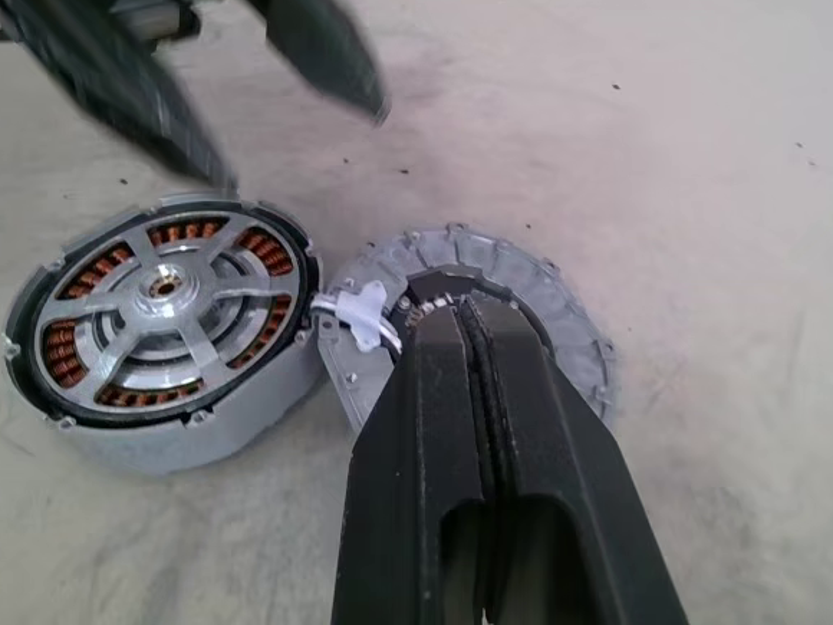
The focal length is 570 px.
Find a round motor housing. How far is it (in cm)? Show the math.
Pixel: (161, 345)
Edges: (41, 413), (312, 253)
Apparent span = sqrt((312 - 41)**2 + (413 - 253)**2) = 315 px
Actual span ~ 8.3 cm
Depth = focal length * actual span / apparent span = 570 * 8.3 / 315 = 15.0 cm
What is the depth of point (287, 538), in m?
0.15
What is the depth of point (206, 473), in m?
0.16
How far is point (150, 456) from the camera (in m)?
0.15
